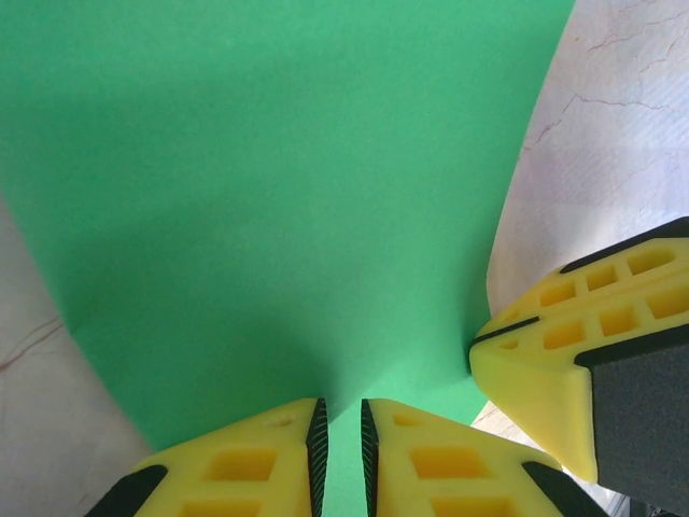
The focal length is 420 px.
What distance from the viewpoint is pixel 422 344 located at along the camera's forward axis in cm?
11.3

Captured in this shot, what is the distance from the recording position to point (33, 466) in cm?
6.1

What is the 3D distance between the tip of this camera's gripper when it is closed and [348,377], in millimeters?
10

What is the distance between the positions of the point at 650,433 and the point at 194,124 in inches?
4.29

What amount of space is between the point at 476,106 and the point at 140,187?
0.284 ft

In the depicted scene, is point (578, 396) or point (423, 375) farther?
point (423, 375)

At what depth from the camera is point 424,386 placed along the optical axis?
117mm

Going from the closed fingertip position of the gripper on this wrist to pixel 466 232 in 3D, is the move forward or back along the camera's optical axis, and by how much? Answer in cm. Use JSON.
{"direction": "forward", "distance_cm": 2.4}

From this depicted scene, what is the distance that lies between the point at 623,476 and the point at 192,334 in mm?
101

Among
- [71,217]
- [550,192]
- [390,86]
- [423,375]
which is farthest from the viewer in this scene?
[550,192]

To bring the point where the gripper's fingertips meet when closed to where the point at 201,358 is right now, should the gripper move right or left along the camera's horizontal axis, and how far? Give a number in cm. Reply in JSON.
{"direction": "left", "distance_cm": 2.5}

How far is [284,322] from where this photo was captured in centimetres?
8.4

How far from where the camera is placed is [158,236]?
0.213ft

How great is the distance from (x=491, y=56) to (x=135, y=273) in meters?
0.102

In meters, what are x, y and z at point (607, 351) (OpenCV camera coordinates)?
(0.057, 0.020, 0.089)

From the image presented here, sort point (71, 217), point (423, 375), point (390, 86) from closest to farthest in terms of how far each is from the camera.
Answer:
1. point (71, 217)
2. point (390, 86)
3. point (423, 375)

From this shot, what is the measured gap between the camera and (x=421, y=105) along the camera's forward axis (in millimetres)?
97

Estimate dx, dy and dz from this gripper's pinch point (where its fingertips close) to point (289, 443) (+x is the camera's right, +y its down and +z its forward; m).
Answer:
(-0.009, -0.005, -0.024)

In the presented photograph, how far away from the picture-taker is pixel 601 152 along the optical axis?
0.164 meters

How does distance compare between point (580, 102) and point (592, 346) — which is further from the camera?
point (580, 102)

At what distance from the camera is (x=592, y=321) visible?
100 millimetres

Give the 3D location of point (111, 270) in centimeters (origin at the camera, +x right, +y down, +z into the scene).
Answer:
(-3.4, 0.2, 6.2)

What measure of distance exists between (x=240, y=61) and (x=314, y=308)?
4.8cm

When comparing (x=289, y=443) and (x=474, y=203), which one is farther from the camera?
(x=474, y=203)

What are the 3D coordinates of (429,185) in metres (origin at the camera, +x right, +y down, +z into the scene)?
(0.022, -0.018, 0.104)

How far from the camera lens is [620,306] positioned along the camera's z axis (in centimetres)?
9.9

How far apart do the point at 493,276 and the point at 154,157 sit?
0.337 feet
